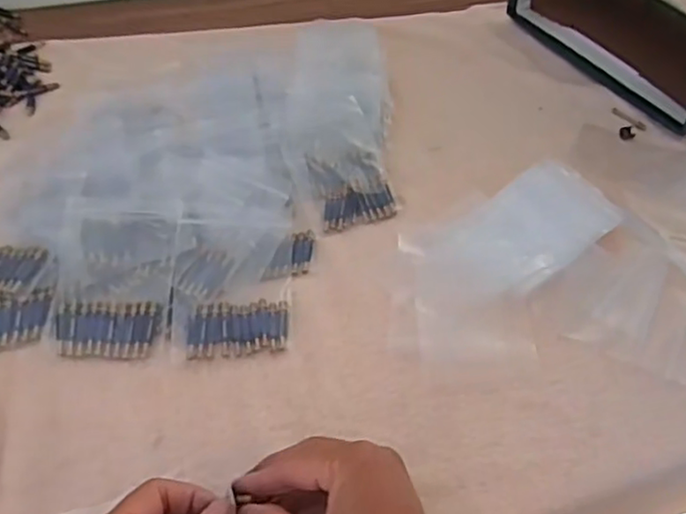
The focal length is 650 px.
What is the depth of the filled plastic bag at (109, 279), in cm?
45.0
